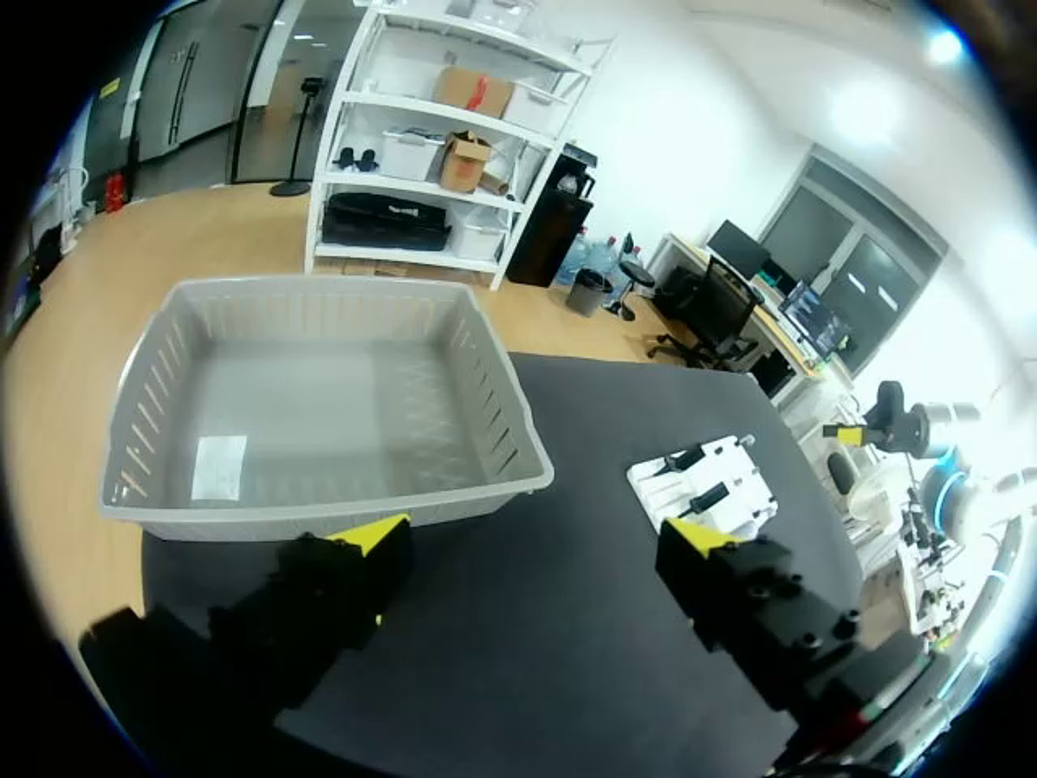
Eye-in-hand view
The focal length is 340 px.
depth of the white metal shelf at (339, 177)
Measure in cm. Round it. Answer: 116
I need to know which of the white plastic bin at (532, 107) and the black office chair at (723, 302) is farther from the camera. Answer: black office chair
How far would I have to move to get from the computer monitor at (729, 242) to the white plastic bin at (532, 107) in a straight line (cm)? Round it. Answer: 216
